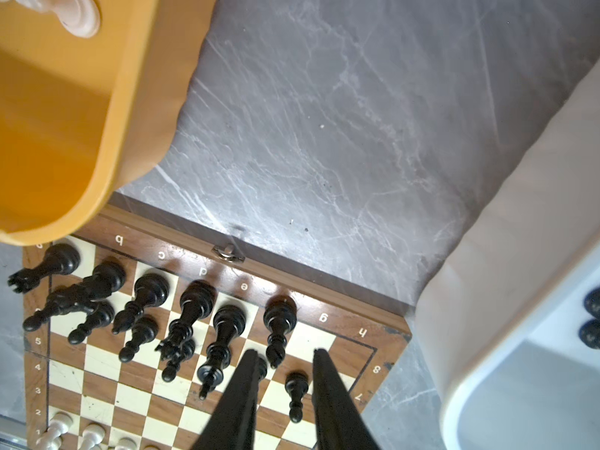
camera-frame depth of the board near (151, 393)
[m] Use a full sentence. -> The range from the camera to the board near (151, 393) is 0.183 meters.
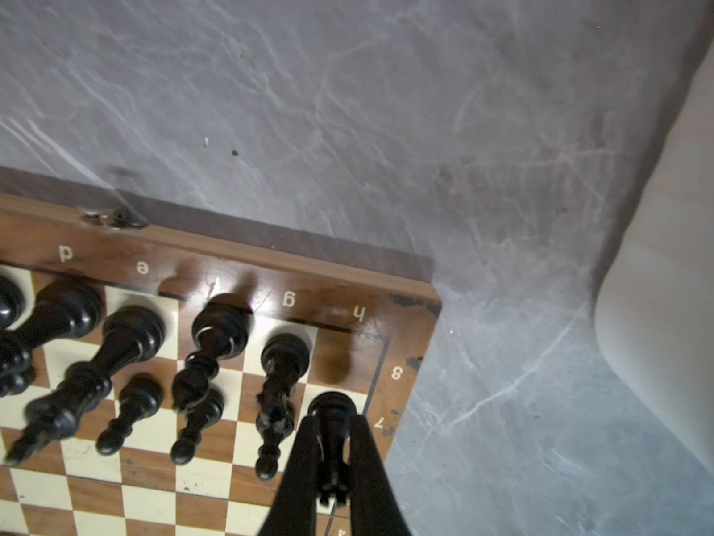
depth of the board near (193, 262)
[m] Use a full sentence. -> The range from the camera to the board near (193, 262) is 0.098 meters.
